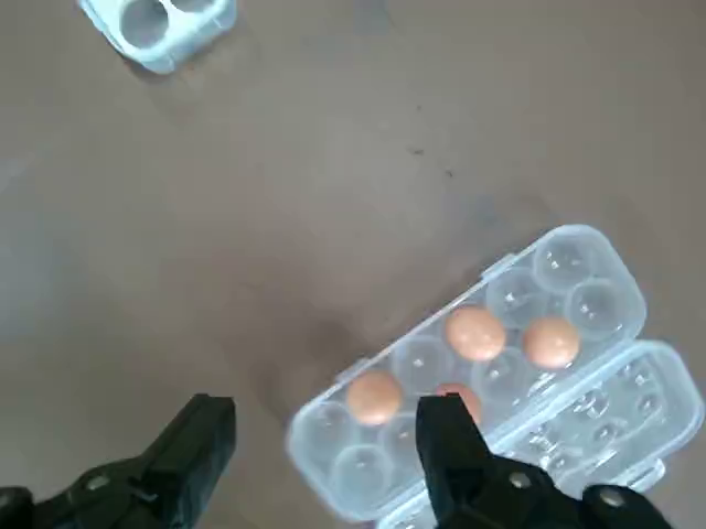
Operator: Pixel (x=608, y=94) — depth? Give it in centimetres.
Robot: 36.3 centimetres
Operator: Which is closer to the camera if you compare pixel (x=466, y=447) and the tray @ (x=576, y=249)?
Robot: pixel (x=466, y=447)
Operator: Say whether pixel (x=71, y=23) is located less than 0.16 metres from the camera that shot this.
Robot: no
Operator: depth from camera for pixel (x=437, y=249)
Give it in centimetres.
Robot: 37.1 centimetres
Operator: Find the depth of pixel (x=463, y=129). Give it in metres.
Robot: 0.364 metres
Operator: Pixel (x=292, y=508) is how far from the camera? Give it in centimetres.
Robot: 38.7 centimetres
